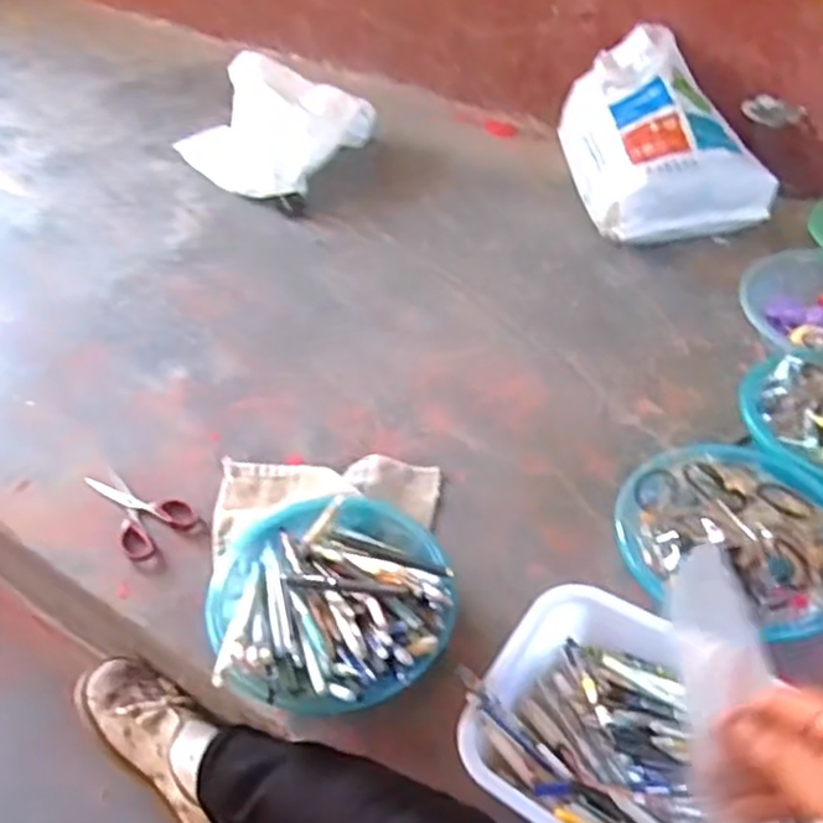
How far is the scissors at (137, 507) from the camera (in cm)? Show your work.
Edges: (110, 471), (157, 554)
Real size parallel to the image plane ≈ 10.6 cm
Apparent size = √((157 - 110)² + (554 - 471)²) = 95 px
Focal length ≈ 820 px
Depth = focal length · real size / apparent size = 820 · 10.6 / 95 = 91.5 cm
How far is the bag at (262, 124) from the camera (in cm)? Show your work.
Edges: (235, 55), (365, 144)
Real size parallel to the image plane ≈ 27.7 cm
Apparent size = √((365 - 235)² + (144 - 55)²) = 158 px
Depth = focal length · real size / apparent size = 820 · 27.7 / 158 = 143.8 cm
